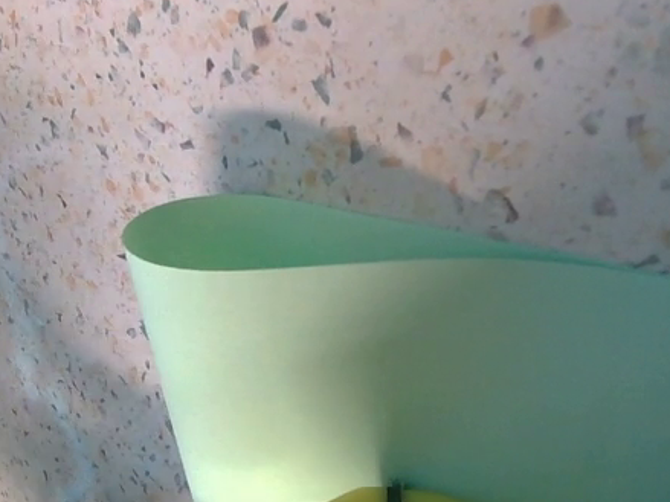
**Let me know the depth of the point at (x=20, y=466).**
about 20.1 cm

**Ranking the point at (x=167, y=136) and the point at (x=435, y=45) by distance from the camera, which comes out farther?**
the point at (x=167, y=136)

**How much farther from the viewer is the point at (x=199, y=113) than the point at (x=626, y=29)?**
about 4.3 cm

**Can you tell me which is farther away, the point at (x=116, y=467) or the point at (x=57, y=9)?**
the point at (x=116, y=467)

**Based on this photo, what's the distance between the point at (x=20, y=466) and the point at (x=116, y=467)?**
about 7.0 cm

